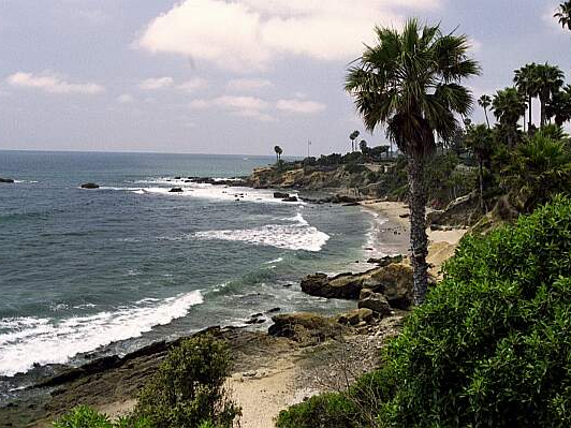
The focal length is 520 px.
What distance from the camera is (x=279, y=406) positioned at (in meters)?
18.5

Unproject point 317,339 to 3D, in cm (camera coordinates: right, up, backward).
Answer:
(156, -621, -2572)

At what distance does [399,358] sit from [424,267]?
8024mm

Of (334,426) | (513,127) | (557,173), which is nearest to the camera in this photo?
(334,426)

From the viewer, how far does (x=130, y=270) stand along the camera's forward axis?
3956cm

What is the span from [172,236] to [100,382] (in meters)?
35.4

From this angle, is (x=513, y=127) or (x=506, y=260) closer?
(x=506, y=260)

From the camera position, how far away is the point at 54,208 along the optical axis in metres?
75.7

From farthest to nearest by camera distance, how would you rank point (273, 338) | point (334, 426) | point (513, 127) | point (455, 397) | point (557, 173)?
point (513, 127)
point (273, 338)
point (557, 173)
point (334, 426)
point (455, 397)

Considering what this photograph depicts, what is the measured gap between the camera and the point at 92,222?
64.0m

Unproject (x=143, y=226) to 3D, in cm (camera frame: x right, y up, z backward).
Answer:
(-1710, -155, -6203)

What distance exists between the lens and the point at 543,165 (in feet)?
62.5

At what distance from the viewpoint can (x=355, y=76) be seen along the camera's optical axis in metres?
13.7

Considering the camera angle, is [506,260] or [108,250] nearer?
[506,260]

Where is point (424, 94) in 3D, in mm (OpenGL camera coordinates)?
(3544, 3041, -13359)

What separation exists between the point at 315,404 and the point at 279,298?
2076cm

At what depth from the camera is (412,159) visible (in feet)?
46.1

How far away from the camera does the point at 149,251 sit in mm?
47173

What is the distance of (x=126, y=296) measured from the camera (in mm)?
33005

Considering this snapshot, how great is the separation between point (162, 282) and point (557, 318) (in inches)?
1308

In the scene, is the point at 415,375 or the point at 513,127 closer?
the point at 415,375

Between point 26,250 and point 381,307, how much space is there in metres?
32.6

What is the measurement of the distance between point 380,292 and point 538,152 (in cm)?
1501
